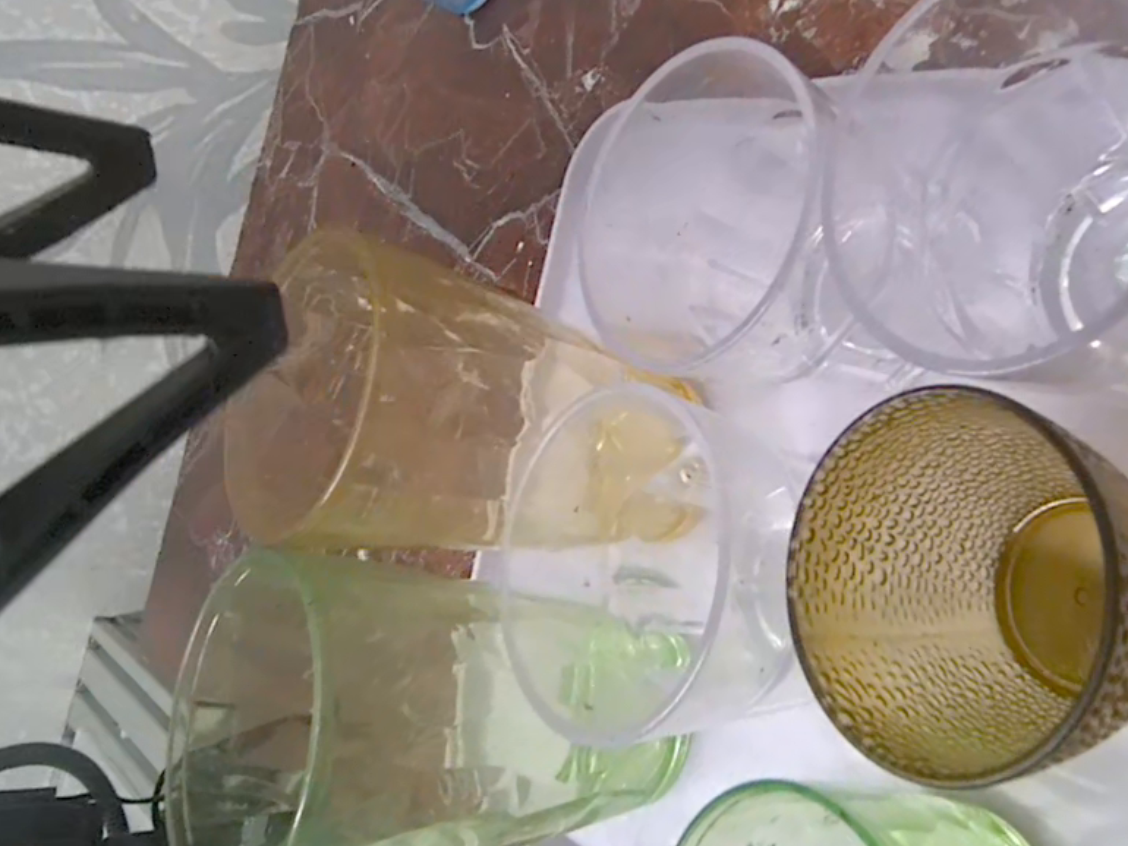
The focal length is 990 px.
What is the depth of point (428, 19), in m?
0.581
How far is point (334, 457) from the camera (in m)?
0.262
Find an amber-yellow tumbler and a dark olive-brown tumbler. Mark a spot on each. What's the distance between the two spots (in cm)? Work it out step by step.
Amber-yellow tumbler: at (391, 417), depth ≈ 25.3 cm
Dark olive-brown tumbler: at (939, 602), depth ≈ 25.2 cm
Gap across the image ≈ 14.6 cm
Depth gap = 25.3 − 25.2 = 0.1 cm
Straight-line distance = √(gap across the image² + depth gap²) = √(14.6² + 0.1²) = 14.6 cm
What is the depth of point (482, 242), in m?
0.489
